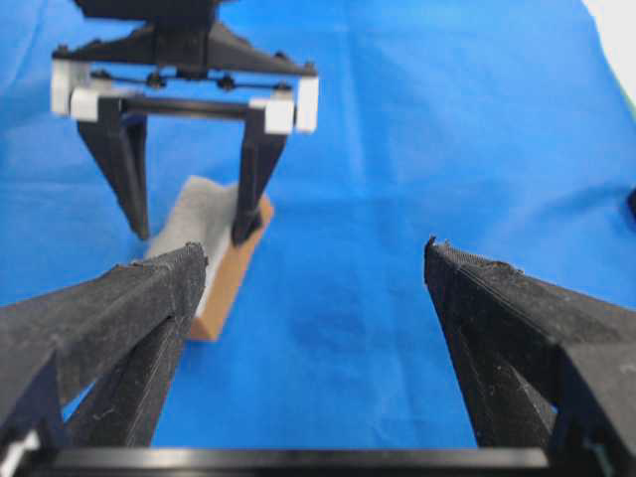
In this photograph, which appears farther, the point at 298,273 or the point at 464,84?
the point at 464,84

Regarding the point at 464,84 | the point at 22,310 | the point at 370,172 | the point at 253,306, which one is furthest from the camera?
the point at 464,84

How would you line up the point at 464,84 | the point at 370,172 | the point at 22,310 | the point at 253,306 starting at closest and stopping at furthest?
the point at 22,310, the point at 253,306, the point at 370,172, the point at 464,84

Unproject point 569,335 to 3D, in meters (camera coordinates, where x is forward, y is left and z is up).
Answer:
(0.096, -0.040, -0.015)

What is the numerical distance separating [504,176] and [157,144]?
249 mm

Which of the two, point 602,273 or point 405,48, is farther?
point 405,48

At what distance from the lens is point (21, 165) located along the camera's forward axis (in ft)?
1.430

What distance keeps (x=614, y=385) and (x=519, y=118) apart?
429 millimetres

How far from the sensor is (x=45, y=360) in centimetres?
9.1

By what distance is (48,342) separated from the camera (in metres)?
0.095

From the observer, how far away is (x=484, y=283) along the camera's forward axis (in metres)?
0.124

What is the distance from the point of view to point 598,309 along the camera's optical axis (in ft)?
0.350

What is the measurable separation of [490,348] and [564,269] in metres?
0.300

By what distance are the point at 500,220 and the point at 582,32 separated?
23.7 cm

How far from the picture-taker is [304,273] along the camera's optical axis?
0.398 metres

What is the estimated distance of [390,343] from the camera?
1.224 feet

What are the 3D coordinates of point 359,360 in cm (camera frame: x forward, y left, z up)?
(36.7, -3.0, -7.3)

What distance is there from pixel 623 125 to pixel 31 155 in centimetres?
44.1

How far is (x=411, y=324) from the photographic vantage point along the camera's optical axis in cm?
38.1

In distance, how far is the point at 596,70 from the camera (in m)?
0.523

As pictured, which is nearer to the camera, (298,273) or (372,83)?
(298,273)

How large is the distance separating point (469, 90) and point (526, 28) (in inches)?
4.15

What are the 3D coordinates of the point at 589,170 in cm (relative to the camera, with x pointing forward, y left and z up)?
(45.8, -20.5, 4.6)
